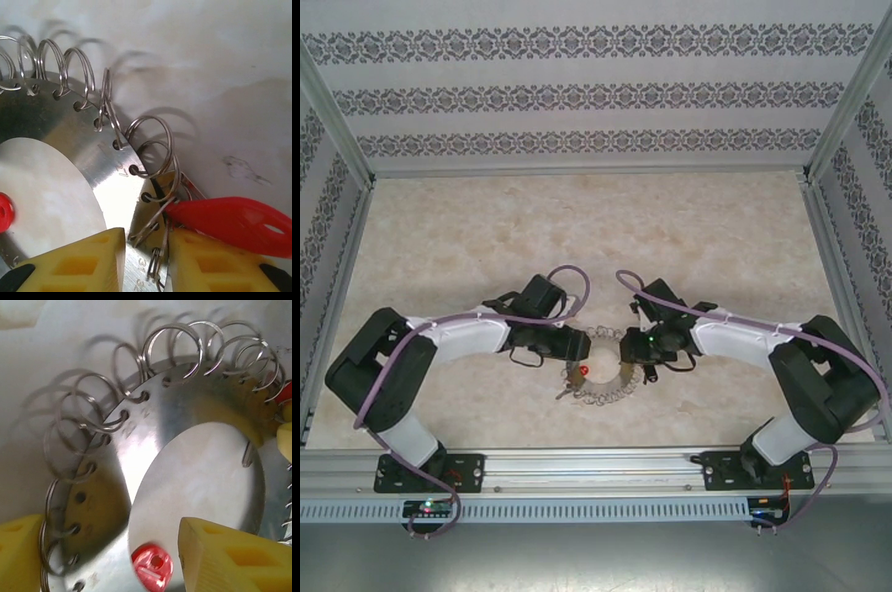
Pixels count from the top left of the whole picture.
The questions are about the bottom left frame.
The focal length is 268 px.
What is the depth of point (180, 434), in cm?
12.1
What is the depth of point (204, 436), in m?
0.129
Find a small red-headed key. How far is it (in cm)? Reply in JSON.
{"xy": [151, 565], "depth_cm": 12.0}
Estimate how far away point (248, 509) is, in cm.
15.2
